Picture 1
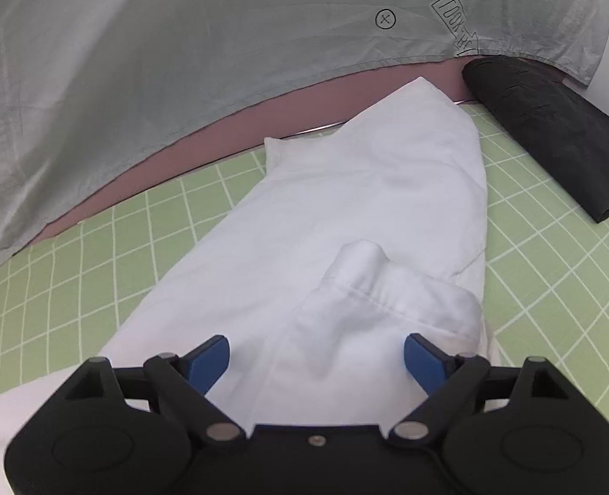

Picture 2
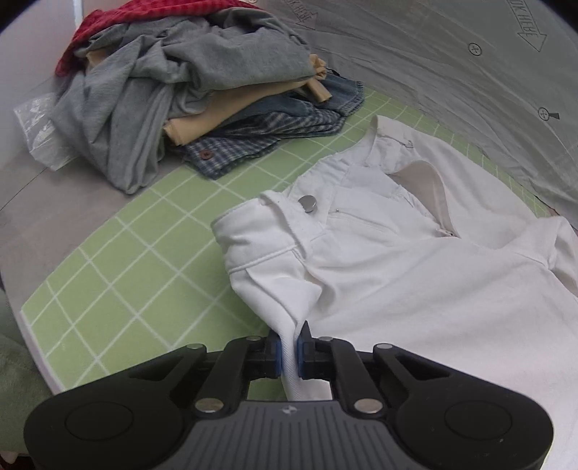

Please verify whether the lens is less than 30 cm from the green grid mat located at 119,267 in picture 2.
Yes

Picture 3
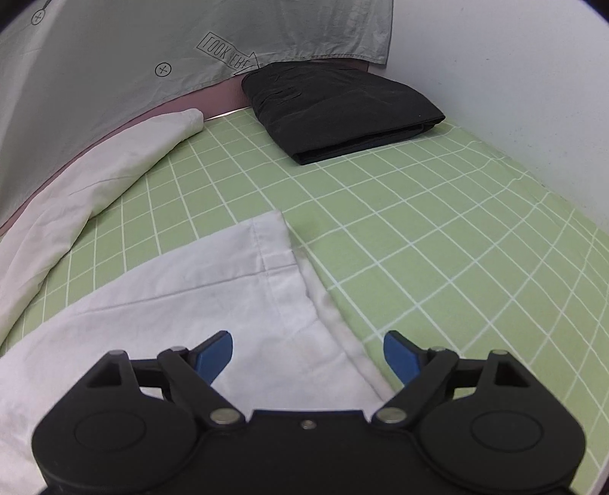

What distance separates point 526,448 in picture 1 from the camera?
4.0 cm

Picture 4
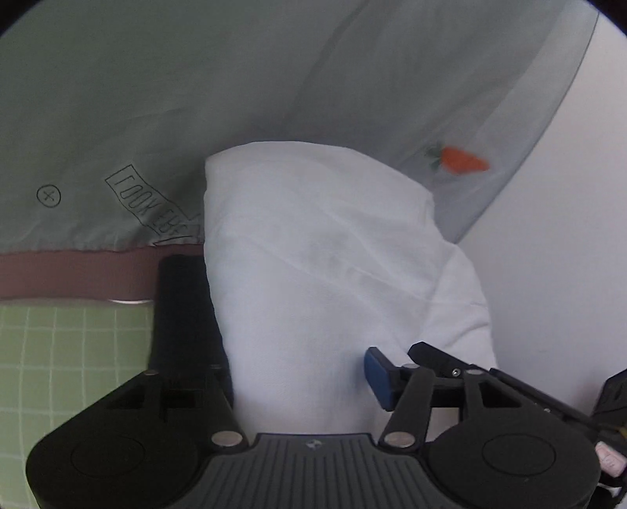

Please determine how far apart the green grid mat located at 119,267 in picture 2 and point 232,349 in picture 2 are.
16.1 cm

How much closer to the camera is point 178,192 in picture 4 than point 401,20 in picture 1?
5.1 cm

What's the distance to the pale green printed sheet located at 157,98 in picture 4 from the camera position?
16.8 cm

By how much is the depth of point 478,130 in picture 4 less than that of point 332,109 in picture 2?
14.5 cm

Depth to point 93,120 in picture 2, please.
19.5 cm

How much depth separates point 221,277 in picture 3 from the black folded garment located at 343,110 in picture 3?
13.3 cm

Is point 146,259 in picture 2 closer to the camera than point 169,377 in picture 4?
No

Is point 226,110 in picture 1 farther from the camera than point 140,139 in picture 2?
Yes

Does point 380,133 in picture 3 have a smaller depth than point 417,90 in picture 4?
No

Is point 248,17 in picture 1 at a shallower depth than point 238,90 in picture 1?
Yes

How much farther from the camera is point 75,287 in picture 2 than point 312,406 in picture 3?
2.7 cm

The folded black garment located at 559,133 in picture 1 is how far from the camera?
28.0 cm

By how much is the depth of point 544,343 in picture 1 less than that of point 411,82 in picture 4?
4.3 cm

